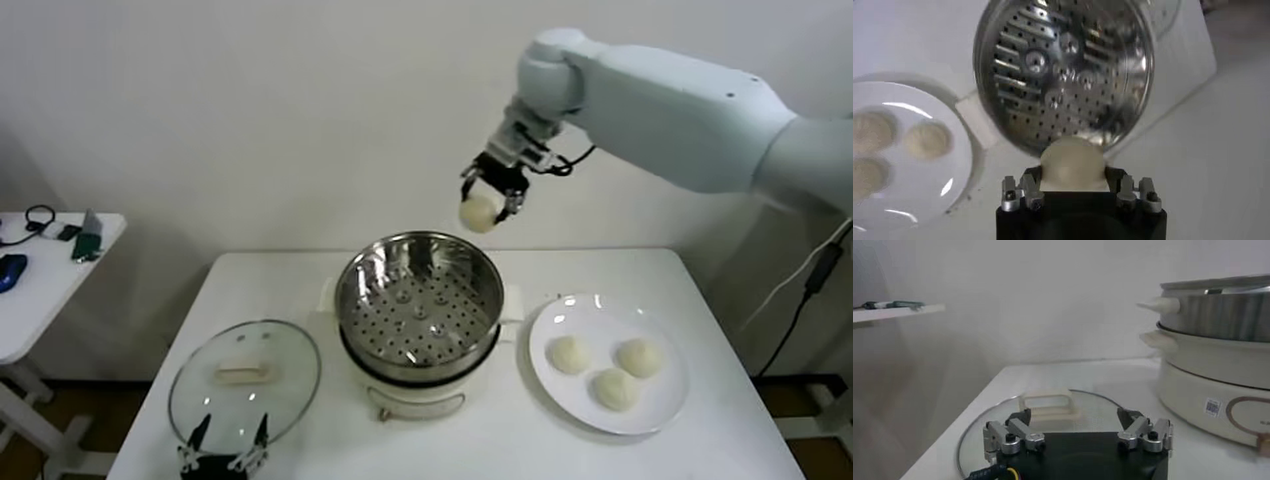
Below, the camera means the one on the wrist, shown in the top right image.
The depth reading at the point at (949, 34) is 45.3cm.
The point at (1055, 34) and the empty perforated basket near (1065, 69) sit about 6.0cm from each other.
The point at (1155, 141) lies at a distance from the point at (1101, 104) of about 31.0cm.
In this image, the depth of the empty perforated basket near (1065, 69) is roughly 38.8cm.
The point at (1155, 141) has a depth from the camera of 63.6cm.
